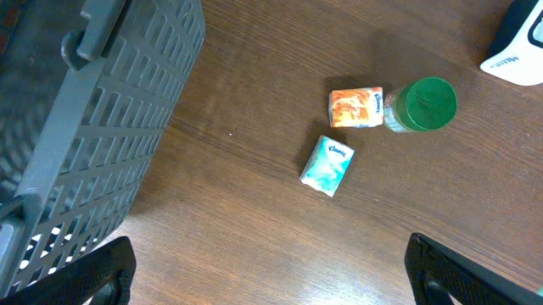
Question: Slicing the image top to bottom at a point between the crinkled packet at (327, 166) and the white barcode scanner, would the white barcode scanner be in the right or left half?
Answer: right

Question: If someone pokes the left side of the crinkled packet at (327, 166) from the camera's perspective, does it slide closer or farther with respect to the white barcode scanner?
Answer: closer

